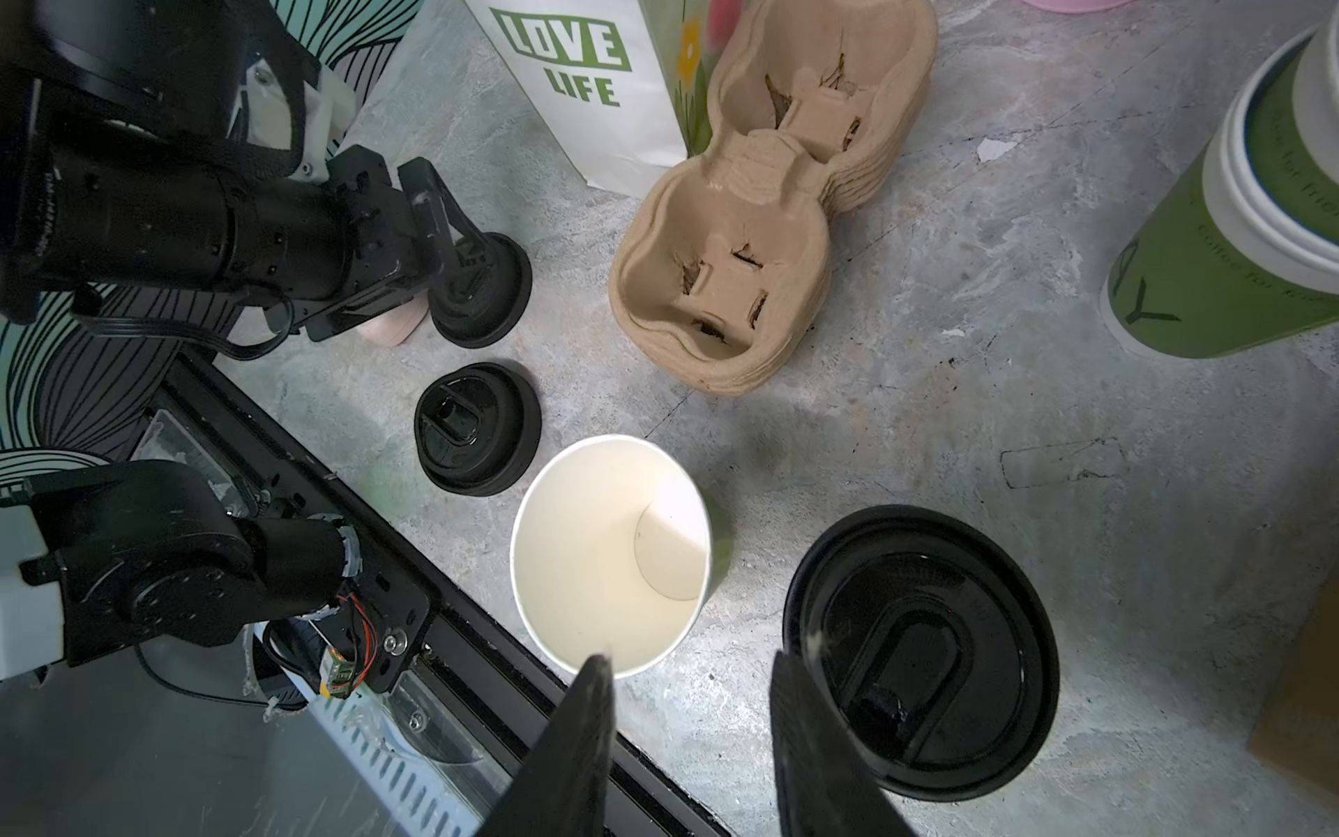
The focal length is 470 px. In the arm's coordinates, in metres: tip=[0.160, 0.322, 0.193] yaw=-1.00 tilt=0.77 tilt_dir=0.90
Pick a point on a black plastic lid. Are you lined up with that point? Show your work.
Black plastic lid: at (918, 626)
Where the gripper would land if lowered straight down: (683, 681)
Error right in the picture ~ 0.055 m
Error up in the picture ~ 0.000 m
Picture right, in the arm's axes = (cos(yaw), sin(yaw)) = (cos(-1.00), sin(-1.00)) = (0.540, -0.841)
Picture up, in the arm's axes = (-sin(yaw), cos(yaw)) = (0.841, 0.540)
Move = error right * picture right + error up * picture up = 0.055 * (0.540, -0.841) + 0.000 * (0.841, 0.540) = (0.030, -0.046) m
New position = tip + move = (0.160, 0.322) + (0.030, -0.046) = (0.190, 0.276) m
Length of the move = sqrt(0.030**2 + (-0.046)**2) = 0.055 m
Lined up (within 0.02 m)? 0.055 >= 0.02, so no
